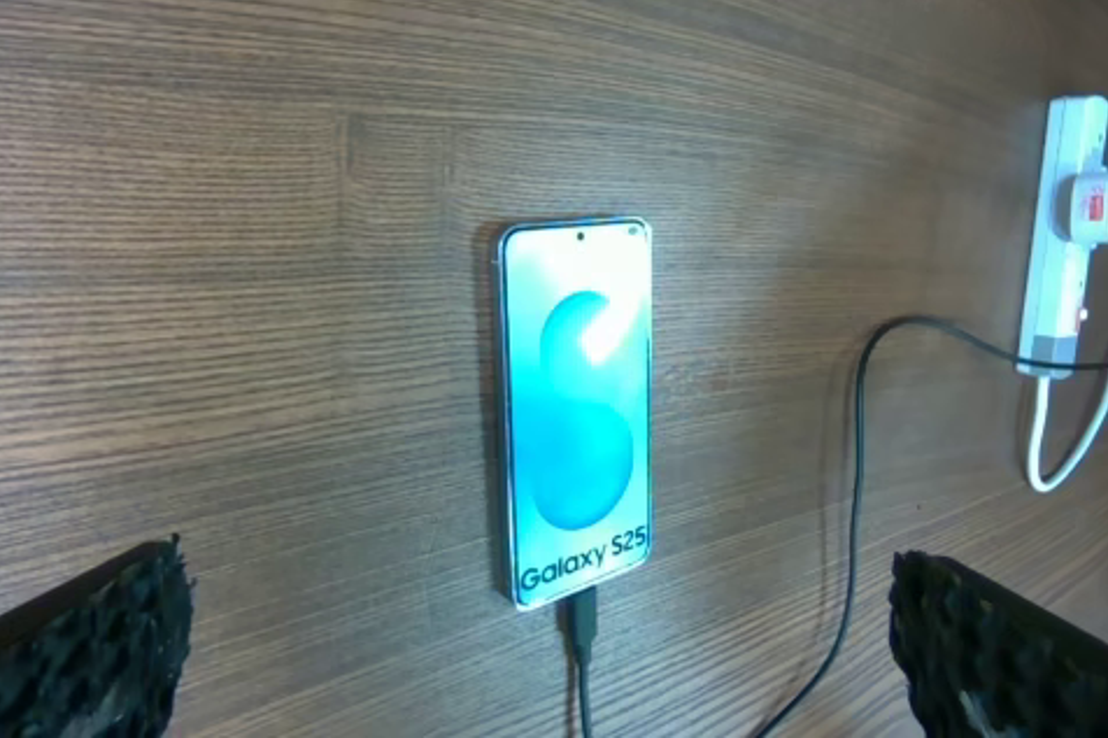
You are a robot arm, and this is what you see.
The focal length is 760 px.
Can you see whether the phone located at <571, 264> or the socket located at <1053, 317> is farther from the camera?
the socket
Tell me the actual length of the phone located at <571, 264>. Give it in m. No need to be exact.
0.14 metres
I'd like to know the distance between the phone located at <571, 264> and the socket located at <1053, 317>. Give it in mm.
452 millimetres
